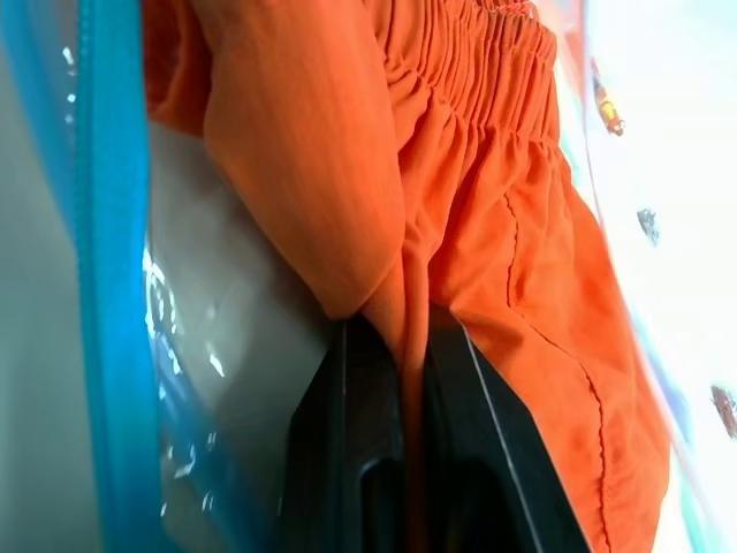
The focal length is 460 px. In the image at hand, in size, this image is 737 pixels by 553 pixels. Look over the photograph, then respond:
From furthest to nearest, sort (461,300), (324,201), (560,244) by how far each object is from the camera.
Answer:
(560,244)
(461,300)
(324,201)

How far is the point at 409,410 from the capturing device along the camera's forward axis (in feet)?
0.216

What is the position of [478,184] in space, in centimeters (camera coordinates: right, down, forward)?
(2.7, -2.1, 10.5)

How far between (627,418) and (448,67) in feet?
0.342

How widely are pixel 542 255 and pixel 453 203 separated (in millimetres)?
38

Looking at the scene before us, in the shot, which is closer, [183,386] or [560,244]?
[183,386]

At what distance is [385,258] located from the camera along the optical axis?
0.222ft

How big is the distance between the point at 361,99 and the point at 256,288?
35 millimetres

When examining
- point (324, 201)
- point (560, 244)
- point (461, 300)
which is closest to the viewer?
point (324, 201)

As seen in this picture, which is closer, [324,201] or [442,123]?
[324,201]

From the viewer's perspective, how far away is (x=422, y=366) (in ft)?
0.222

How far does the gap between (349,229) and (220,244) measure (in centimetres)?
2.4

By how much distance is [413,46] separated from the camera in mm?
98

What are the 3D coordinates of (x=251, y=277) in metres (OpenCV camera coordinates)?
(-0.018, 0.000, 0.077)

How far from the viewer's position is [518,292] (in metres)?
0.112

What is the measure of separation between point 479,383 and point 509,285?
0.050 metres

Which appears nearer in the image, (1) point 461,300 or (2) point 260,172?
(2) point 260,172

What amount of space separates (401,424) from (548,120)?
4.47 inches

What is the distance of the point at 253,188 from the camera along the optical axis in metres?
0.066

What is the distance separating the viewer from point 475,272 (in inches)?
3.97

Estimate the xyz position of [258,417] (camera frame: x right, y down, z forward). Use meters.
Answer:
(-0.017, 0.024, 0.077)

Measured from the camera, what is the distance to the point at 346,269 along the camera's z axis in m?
0.069

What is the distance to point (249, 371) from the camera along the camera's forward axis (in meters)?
0.077
